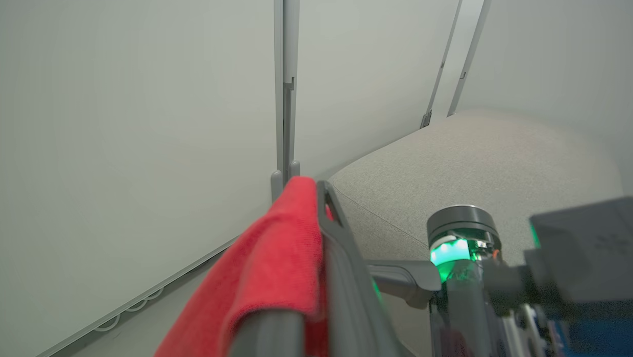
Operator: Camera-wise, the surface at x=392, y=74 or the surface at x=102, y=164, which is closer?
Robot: the surface at x=102, y=164
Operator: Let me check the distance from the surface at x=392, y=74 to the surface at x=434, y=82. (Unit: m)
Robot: 0.544 metres
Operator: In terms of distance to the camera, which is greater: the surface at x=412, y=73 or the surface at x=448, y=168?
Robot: the surface at x=412, y=73
